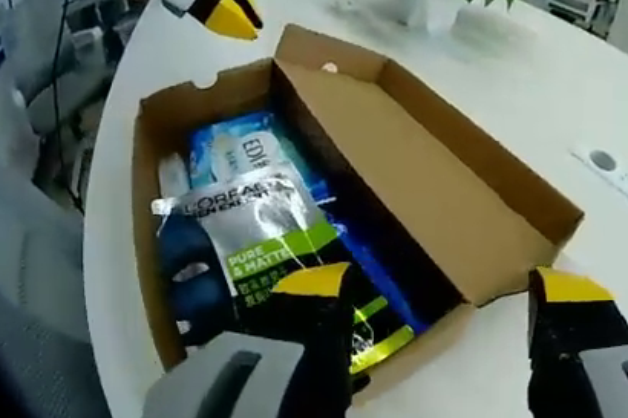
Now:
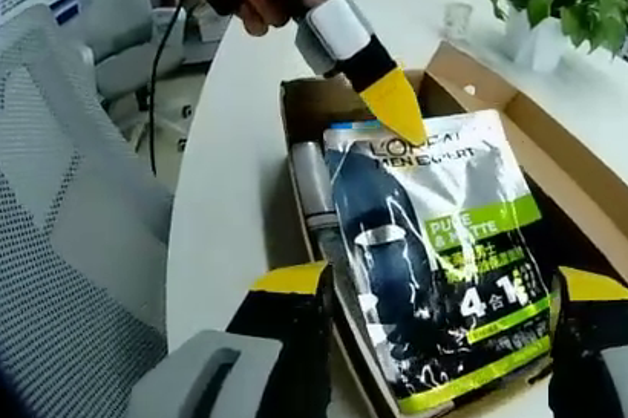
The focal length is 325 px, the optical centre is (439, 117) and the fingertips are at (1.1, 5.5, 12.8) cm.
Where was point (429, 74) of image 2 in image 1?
[276, 60]
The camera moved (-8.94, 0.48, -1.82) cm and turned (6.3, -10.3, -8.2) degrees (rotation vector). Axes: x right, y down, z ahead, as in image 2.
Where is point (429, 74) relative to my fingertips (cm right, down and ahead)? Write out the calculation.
Match in image 1: (276, 60)
Lens distortion: too large to triangulate
Depth ≈ 33.6 cm
Right of the camera = (x - centre x) * depth / focal length = (429 - 439) * 33.6 / 325 = -1.0 cm
Down from the camera = (y - centre y) * depth / focal length = (74 - 117) * 33.6 / 325 = -4.4 cm
From the fingertips = (right, down, depth) - fingertips = (-1.0, -4.4, 33.6) - (1.1, 5.5, 12.8) = (-2.1, -9.9, 20.8) cm
Between the fingers? no
